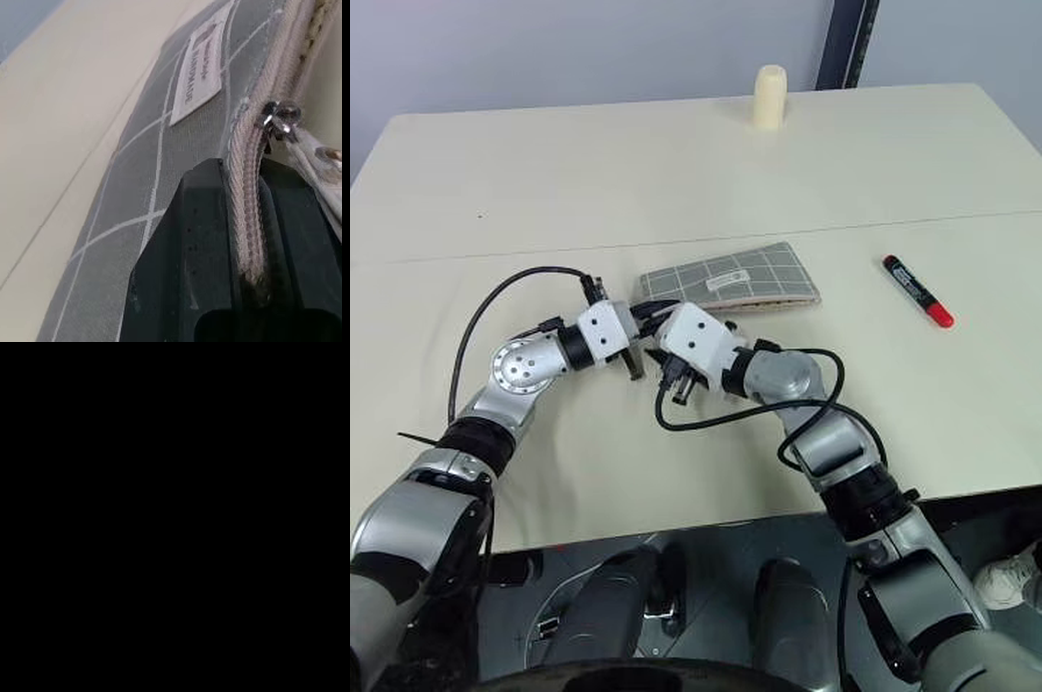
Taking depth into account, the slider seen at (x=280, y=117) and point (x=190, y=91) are 0.072 m apart.
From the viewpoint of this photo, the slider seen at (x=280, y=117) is 0.088 m away.
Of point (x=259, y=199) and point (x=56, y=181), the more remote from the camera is point (x=56, y=181).
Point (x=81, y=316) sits 0.139 m from the camera.
